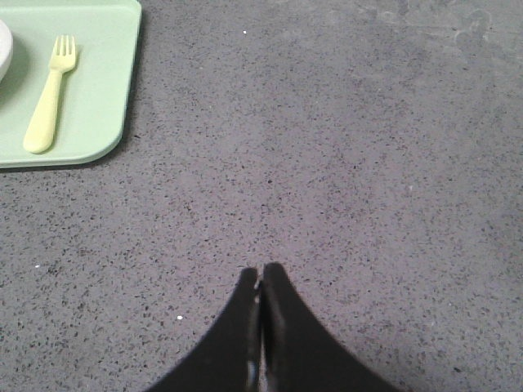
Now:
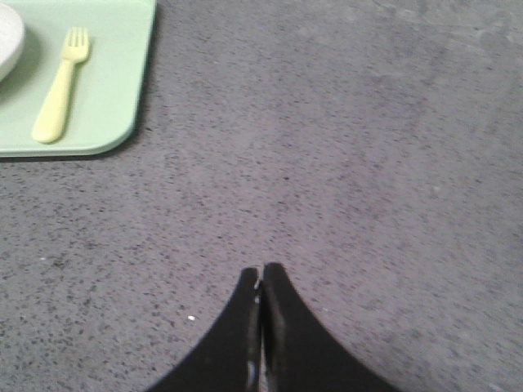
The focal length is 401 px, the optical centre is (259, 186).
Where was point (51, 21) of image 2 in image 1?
[38, 30]
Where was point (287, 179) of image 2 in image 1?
[270, 182]
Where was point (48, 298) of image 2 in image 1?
[44, 304]
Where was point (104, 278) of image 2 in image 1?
[96, 283]
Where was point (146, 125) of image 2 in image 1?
[134, 132]
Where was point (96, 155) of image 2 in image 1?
[86, 164]
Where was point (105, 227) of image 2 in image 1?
[97, 233]
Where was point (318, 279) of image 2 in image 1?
[299, 277]
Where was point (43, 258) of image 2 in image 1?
[38, 266]
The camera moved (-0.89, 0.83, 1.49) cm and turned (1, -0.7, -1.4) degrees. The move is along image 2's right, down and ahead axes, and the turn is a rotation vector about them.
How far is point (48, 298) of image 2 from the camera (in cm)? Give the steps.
In image 1: (44, 304)
Lens distortion: small
With the camera's turn undone = (44, 304) rotated by (-1, 0.7, 1.4) degrees = (46, 306)
Disparity in y = 306 − 298 = 8 px, too small to triangulate
Depth by eye ≈ 24.3 cm
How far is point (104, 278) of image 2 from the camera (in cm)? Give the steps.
In image 1: (96, 283)
Lens distortion: small
With the camera's turn undone = (96, 283) rotated by (-1, 0.7, 1.4) degrees = (99, 286)
Disparity in y = 286 − 278 = 8 px, too small to triangulate
Depth by eye ≈ 25.2 cm
